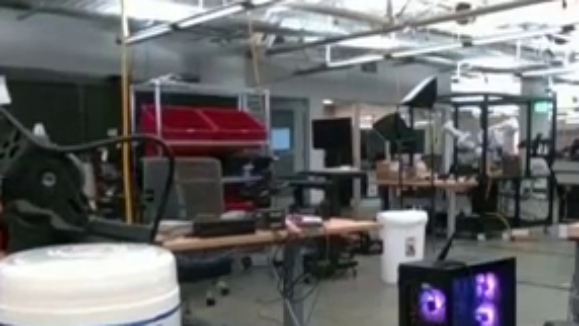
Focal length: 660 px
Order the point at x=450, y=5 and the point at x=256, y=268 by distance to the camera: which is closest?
the point at x=256, y=268
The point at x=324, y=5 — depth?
5.35 m
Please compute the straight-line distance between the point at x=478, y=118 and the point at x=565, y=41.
0.96 m
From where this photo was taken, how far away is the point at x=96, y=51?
5.35 m
